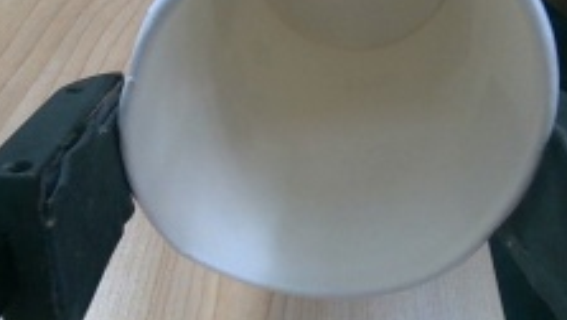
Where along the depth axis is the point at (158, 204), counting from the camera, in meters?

approximately 0.091 meters

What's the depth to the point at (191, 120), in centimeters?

approximately 10.0 centimeters

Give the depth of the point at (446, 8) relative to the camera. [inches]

approximately 4.8 inches

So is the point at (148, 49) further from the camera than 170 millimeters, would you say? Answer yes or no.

no

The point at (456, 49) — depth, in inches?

approximately 4.3 inches

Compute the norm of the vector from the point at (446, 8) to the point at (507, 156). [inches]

approximately 1.8 inches

